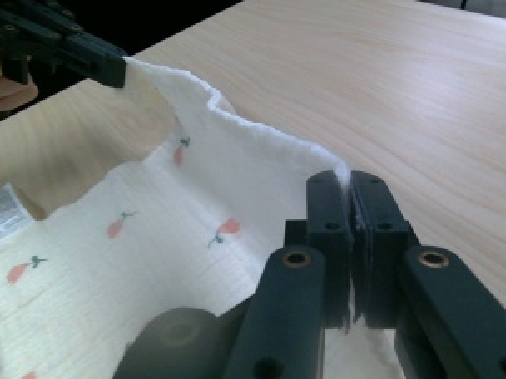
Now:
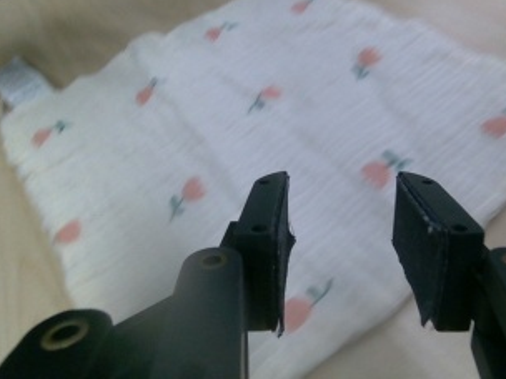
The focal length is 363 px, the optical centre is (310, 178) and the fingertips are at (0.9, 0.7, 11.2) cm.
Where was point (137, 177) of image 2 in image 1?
[98, 319]
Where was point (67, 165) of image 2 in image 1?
[35, 305]
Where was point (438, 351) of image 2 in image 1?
out of view
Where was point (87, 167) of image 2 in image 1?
[54, 307]
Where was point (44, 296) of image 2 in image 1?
out of view
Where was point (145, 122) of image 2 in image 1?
[113, 257]
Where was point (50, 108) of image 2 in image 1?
[28, 242]
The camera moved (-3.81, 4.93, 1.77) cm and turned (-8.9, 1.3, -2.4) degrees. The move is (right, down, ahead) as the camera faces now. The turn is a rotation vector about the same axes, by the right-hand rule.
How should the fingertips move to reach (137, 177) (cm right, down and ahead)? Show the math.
In image 1: (98, 319)
Lens distortion: small
Without the rotation = (98, 319) rotated by (8.9, -1.3, 2.4) degrees = (92, 250)
Disparity in y = 250 − 177 = 73 px
Pixels from centre = 250 − 178 = 72 px
Depth = (focal length × move down − pixels from centre × move ahead) / disparity = (363 × 4.93 − 72 × 1.77) / 73 = (1789.59 − 127.44) / 73 = 1662.15 / 73 = 22.8 cm
Right of the camera = (x − centre x) × depth / focal length = (137 − 310) × 22.8 / 363 = -10.9 cm
Down from the camera = (y − centre y) × depth / focal length = (177 − 178) × 22.8 / 363 = -0.1 cm
Offset = (right, down, depth) − fingertips = (-10.9, -0.1, 22.8) − (0.9, 0.7, 11.2) = (-11.8, -0.8, 11.6) cm
Between the fingers? no
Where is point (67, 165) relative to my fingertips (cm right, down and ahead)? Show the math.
In image 1: (35, 305)
Lens distortion: small
Without the rotation = (35, 305) rotated by (8.9, -1.3, 2.4) degrees = (29, 235)
Disparity in y = 235 − 165 = 70 px
Pixels from centre = 235 − 178 = 57 px
Depth = (focal length × move down − pixels from centre × move ahead) / disparity = (363 × 4.93 − 57 × 1.77) / 70 = (1789.59 − 100.89) / 70 = 1688.7 / 70 = 24.1 cm
Right of the camera ≈ -16.3 cm
Down from the camera ≈ -0.9 cm
Offset = (right, down, depth) − fingertips = (-16.3, -0.9, 24.1) − (0.9, 0.7, 11.2) = (-17.2, -1.6, 12.9) cm
Between the fingers? no
